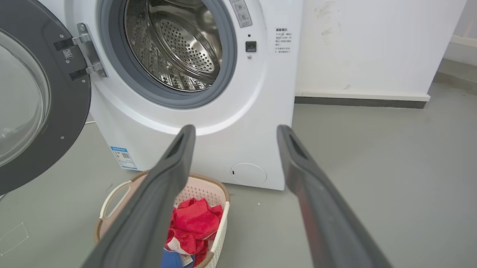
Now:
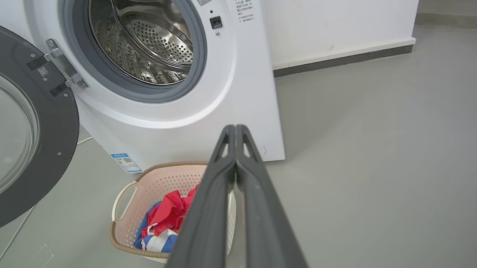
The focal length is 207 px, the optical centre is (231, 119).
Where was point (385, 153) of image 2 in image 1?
[384, 205]
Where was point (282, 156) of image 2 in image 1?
[281, 187]
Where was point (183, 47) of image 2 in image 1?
[205, 56]
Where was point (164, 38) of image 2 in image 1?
[188, 43]
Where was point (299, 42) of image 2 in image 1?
[317, 74]
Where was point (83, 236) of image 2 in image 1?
[63, 224]
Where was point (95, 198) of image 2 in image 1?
[83, 186]
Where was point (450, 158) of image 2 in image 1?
[447, 224]
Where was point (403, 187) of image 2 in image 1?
[396, 245]
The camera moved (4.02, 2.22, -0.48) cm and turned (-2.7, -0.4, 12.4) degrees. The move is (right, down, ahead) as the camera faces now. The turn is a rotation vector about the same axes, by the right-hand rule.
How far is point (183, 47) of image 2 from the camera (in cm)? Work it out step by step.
Match in image 1: (205, 56)
Lens distortion: small
Without the rotation = (205, 56) rotated by (2.7, 0.4, -12.4) degrees = (192, 52)
Shift in x = 192 − 183 = 9 px, too small to triangulate
Depth by eye ≈ 85.6 cm
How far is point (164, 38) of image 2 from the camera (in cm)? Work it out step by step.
Match in image 1: (188, 43)
Lens distortion: small
Without the rotation = (188, 43) rotated by (2.7, 0.4, -12.4) degrees = (172, 43)
Shift in x = 172 − 164 = 8 px, too small to triangulate
Depth by eye ≈ 83.5 cm
